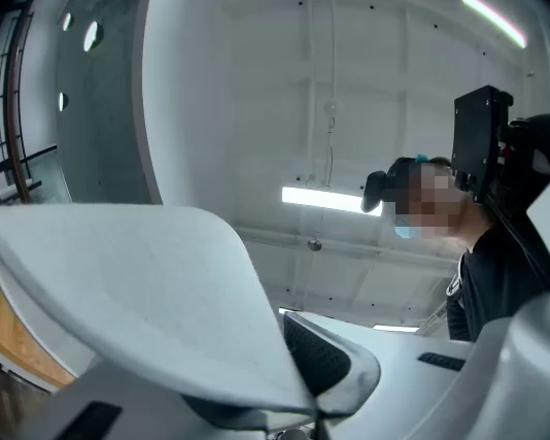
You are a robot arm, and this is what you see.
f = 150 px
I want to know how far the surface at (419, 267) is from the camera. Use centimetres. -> 225.0
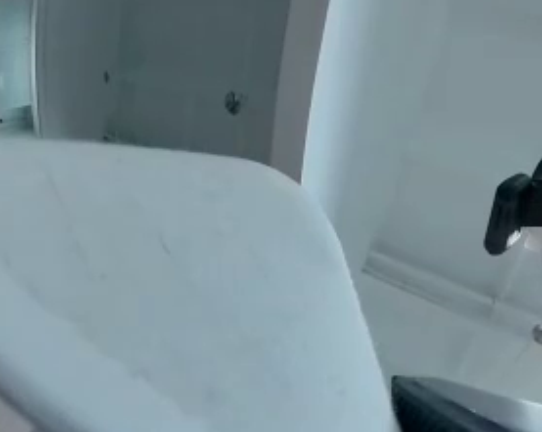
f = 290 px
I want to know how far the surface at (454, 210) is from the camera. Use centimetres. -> 212.1
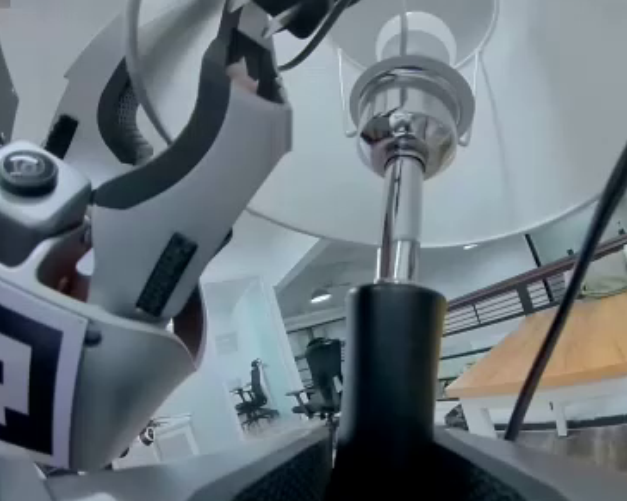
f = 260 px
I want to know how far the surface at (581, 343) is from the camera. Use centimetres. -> 41.0
